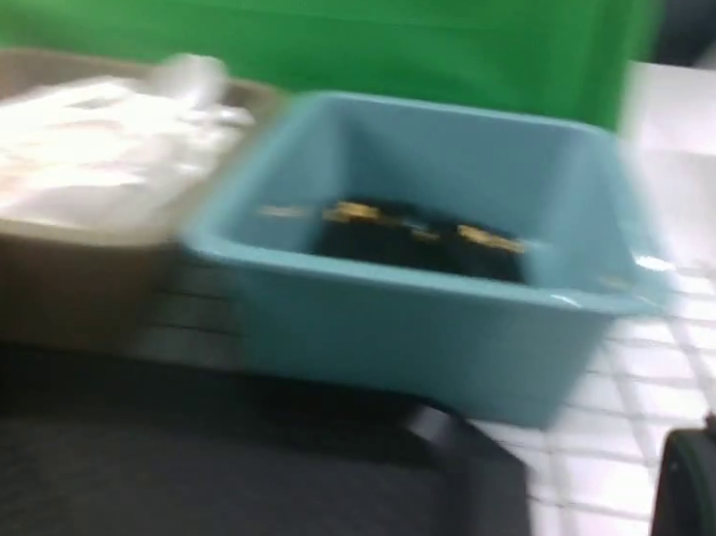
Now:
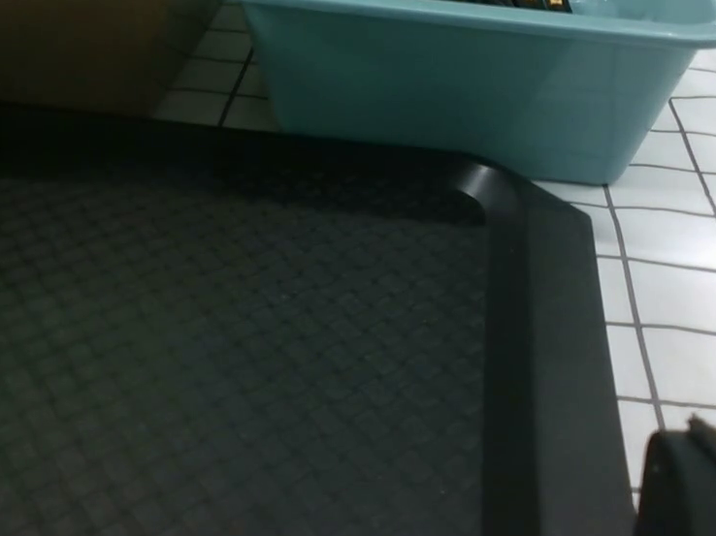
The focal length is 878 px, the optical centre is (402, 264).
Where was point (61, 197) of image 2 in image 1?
[34, 435]
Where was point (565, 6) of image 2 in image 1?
[516, 257]
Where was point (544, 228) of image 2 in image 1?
[486, 478]
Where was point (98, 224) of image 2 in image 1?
[66, 463]
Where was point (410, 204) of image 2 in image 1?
[364, 446]
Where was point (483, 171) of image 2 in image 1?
[431, 414]
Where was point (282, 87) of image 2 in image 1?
[250, 332]
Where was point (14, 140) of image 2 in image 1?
out of view
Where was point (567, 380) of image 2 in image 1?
out of view
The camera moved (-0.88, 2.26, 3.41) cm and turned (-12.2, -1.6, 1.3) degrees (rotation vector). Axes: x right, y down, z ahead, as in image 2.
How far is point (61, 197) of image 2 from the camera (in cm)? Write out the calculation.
Match in image 1: (34, 435)
Lens distortion: small
Without the rotation = (34, 435) rotated by (12.2, 1.6, -1.3) degrees = (71, 253)
Disparity in y = 253 - 197 = 56 px
Pixels from centre = 253 - 264 = -11 px
Depth = (focal length · move down - pixels from centre · move ahead) / disparity = (878 · 2.26 - (-11) · 3.41) / 56 = (1984.28 - (-37.51)) / 56 = 2021.79 / 56 = 36.1 cm
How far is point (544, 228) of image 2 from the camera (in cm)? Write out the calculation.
Match in image 1: (486, 478)
Lens distortion: small
Without the rotation = (486, 478) rotated by (12.2, 1.6, -1.3) degrees = (511, 285)
Disparity in y = 285 - 228 = 57 px
Pixels from centre = 285 - 264 = 21 px
Depth = (focal length · move down - pixels from centre · move ahead) / disparity = (878 · 2.26 - 21 · 3.41) / 57 = (1984.28 - 71.61) / 57 = 1912.67 / 57 = 33.6 cm
